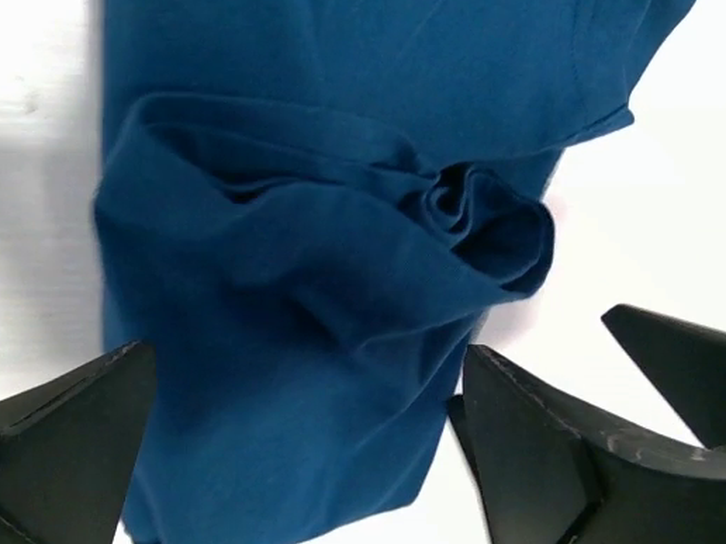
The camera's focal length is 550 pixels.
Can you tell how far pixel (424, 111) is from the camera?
18.5 centimetres.

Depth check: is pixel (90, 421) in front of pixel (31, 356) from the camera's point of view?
Yes.

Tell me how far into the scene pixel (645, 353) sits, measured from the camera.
22.0 centimetres.

